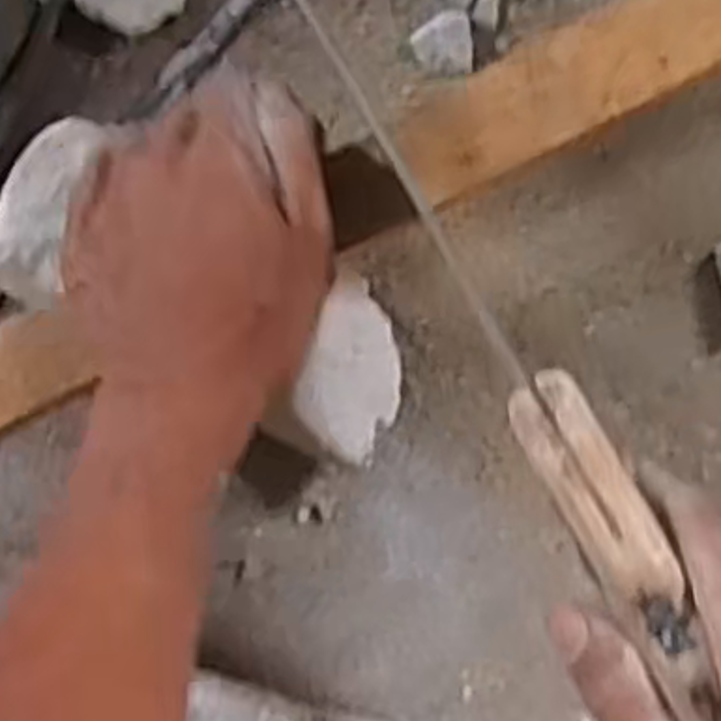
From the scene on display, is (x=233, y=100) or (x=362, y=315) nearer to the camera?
(x=233, y=100)

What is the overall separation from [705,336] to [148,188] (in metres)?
0.275

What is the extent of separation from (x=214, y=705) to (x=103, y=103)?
0.281 metres

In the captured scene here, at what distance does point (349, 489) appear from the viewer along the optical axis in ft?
2.008

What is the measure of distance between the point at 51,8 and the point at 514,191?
8.98 inches

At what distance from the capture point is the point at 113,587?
13.29 inches

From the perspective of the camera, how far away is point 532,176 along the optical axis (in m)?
0.604

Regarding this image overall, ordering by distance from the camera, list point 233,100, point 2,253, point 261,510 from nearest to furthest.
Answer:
point 233,100 → point 2,253 → point 261,510

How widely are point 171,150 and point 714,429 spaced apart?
0.948ft

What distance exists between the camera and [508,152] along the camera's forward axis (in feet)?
1.552

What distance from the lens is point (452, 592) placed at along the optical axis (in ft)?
1.995

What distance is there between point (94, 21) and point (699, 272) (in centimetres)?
30.1

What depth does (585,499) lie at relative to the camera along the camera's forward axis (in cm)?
37.7

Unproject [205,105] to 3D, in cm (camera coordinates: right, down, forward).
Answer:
(-5.5, -8.9, 46.5)

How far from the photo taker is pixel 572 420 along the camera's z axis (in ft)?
1.267

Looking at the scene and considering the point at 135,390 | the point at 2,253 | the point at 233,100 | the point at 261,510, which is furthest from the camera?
the point at 261,510

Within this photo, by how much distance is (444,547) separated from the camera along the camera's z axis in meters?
0.610

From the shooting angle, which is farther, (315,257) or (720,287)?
(720,287)

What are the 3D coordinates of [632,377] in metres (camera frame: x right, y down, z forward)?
(0.124, 0.008, 0.601)

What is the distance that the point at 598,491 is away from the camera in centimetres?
37.7

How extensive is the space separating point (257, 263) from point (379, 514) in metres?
0.213

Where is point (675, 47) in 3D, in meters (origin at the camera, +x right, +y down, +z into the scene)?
(0.110, -0.109, 0.470)

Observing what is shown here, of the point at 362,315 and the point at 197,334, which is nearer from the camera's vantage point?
the point at 197,334
